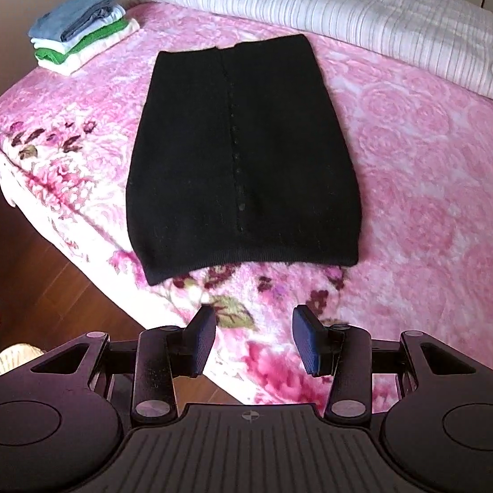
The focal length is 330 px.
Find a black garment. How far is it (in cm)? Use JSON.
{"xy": [242, 166], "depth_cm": 57.1}
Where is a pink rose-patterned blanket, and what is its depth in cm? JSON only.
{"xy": [485, 249], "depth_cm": 48.0}
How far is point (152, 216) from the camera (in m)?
0.531
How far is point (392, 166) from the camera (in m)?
0.583
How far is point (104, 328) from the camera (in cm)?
97.5
